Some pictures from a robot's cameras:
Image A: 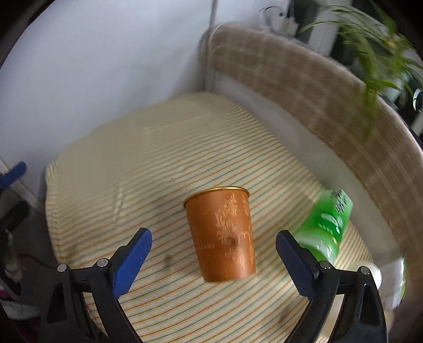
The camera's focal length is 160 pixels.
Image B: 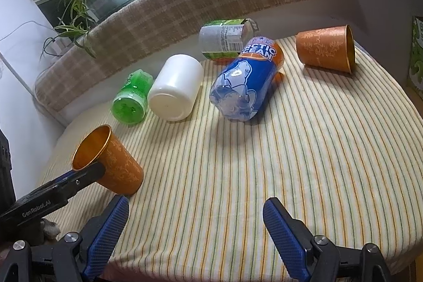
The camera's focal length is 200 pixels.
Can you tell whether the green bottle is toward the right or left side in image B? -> left
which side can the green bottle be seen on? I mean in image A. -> right
